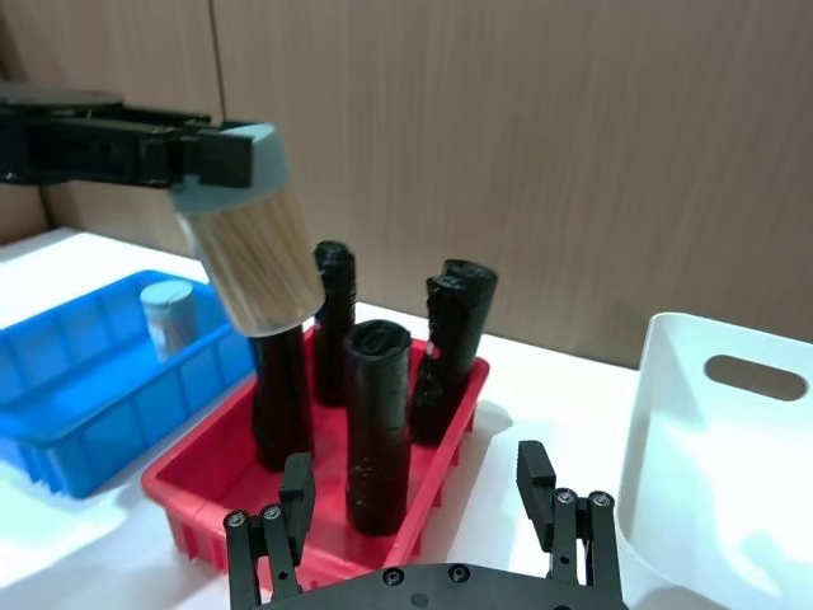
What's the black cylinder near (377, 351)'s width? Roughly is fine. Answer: about 37 millimeters
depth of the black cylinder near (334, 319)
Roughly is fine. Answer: about 446 millimeters
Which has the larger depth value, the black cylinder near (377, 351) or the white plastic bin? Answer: the white plastic bin
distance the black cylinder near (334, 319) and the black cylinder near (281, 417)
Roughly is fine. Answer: about 100 millimeters
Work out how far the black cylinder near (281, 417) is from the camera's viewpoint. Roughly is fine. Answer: about 389 millimeters
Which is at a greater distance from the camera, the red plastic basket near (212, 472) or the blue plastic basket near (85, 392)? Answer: the blue plastic basket
